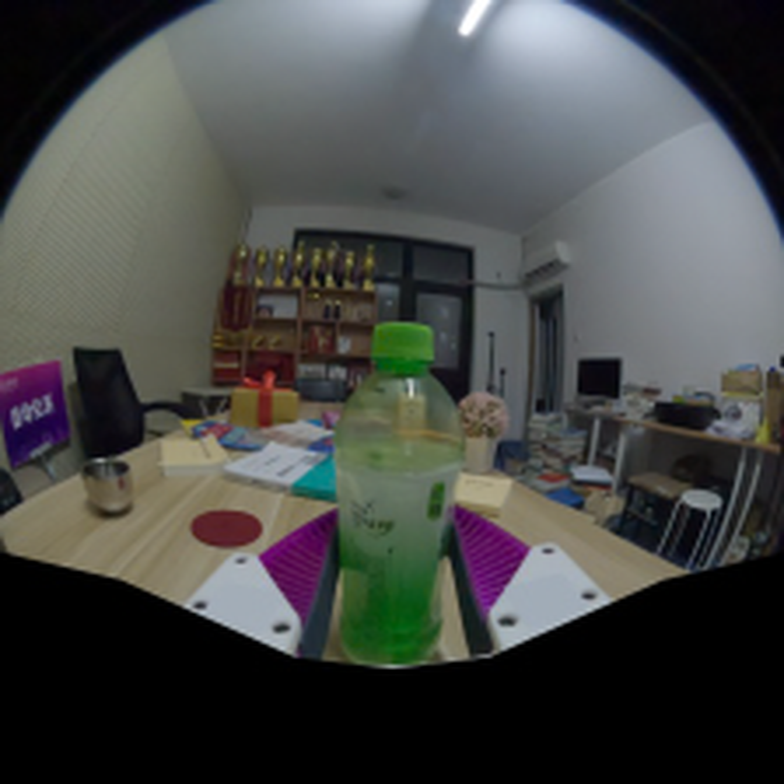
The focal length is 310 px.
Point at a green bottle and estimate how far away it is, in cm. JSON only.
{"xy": [397, 491], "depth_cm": 10.0}
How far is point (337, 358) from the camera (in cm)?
326.2
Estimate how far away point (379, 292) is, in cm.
350.6
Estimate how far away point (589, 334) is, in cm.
252.8
